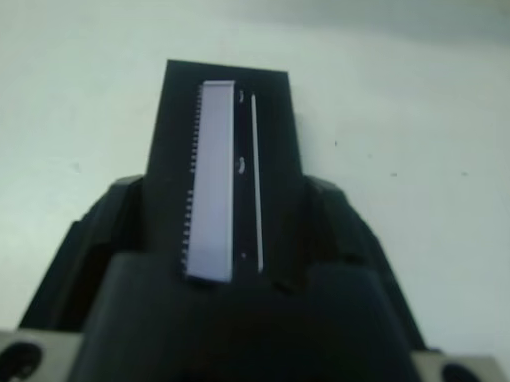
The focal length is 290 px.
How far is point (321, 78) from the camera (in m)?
0.15
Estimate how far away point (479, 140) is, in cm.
14.5
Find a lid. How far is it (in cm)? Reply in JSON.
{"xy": [224, 166], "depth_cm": 9.8}
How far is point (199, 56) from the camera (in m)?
0.15
